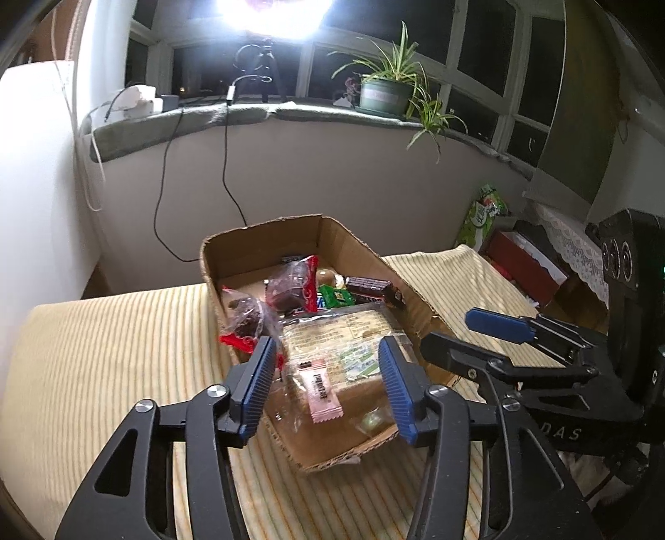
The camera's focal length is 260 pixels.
the cardboard box near (257, 245) camera depth:
30.9 centimeters.
farther target (the green bag near (484, 215), the potted plant near (384, 91)):
The green bag.
range to the bagged bread loaf near (349, 332):
21.4 centimeters.
camera range to the pink wrapped bar near (321, 391):
17.4 centimeters.
the dark chocolate bar near (372, 288) → the cardboard box near (257, 245) length:
15.4 centimeters.
range to the dark chocolate bar near (372, 288):
24.6 centimeters.
